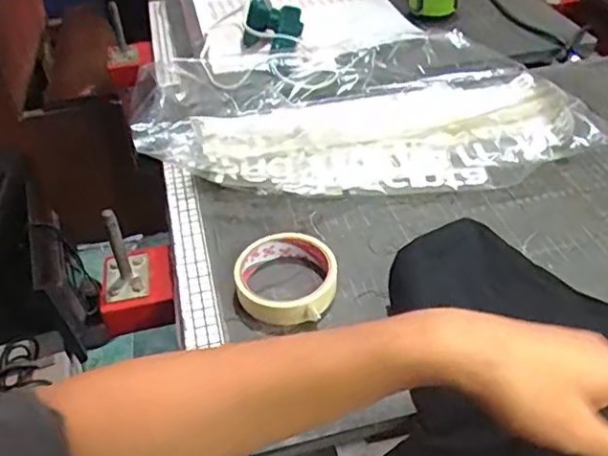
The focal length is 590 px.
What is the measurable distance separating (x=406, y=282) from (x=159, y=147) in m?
0.329

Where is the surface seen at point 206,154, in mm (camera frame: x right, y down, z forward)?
(-107, -81, 649)

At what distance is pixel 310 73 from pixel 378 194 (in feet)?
0.780

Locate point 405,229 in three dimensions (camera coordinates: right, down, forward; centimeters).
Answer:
(10.1, 0.1, 58.6)

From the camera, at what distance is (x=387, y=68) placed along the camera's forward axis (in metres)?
0.776

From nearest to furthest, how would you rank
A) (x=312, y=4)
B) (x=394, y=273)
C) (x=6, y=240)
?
1. (x=394, y=273)
2. (x=312, y=4)
3. (x=6, y=240)

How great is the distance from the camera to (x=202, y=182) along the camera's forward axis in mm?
634

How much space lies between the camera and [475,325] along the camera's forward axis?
1.068ft

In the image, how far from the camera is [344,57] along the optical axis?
80.1 centimetres

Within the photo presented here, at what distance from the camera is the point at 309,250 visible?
0.552 m

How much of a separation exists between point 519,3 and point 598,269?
612 millimetres

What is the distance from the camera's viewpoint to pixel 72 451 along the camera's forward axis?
330 mm

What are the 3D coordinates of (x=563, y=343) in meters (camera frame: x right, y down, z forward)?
(0.145, 0.064, 0.326)

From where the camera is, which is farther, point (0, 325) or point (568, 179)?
point (0, 325)

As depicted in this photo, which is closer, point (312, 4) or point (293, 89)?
point (293, 89)

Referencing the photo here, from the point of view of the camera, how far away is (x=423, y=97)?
0.731 m

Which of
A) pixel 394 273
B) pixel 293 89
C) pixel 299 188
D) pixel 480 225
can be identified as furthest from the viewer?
pixel 293 89

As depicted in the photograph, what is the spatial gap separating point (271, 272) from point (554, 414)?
0.976 ft

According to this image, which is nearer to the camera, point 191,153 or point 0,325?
point 191,153

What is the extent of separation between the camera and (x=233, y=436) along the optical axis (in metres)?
0.346

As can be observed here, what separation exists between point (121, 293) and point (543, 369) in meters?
0.394

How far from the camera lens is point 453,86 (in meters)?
0.746

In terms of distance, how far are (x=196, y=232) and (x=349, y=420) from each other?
0.261 metres
